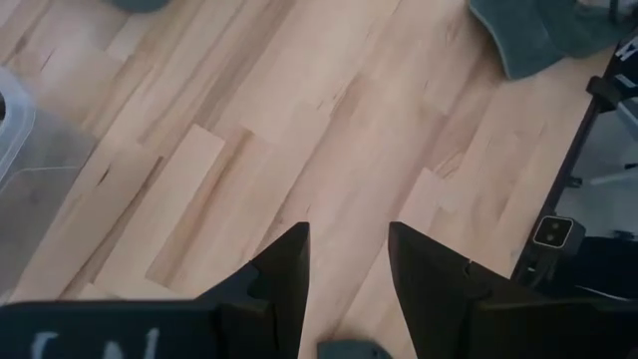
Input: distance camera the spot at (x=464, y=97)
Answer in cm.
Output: 44.4cm
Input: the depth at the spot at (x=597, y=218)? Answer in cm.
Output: 156.6cm
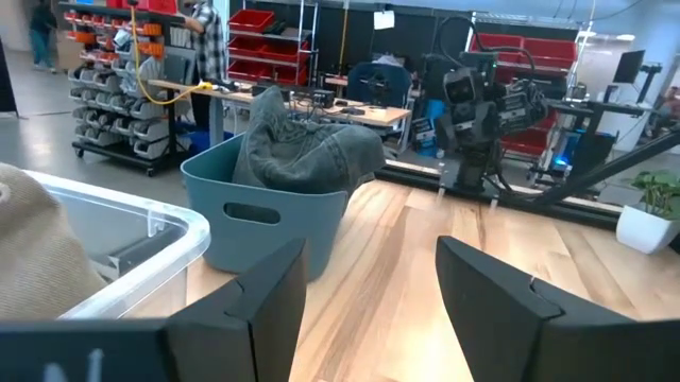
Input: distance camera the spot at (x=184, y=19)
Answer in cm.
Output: 244.9cm
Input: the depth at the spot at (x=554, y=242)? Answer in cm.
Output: 57.9cm
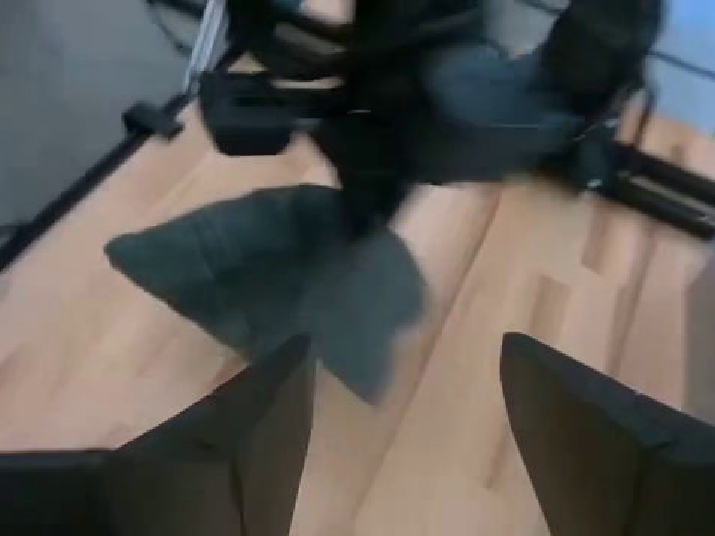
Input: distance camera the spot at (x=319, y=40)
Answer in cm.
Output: 57.4cm
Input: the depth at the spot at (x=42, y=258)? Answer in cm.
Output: 39.7cm
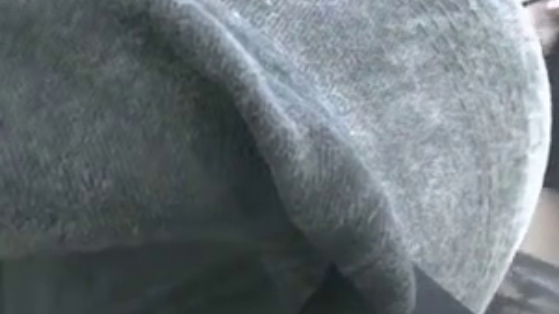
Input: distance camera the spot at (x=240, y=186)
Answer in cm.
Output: 9.8cm
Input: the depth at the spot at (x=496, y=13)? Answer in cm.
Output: 13.0cm
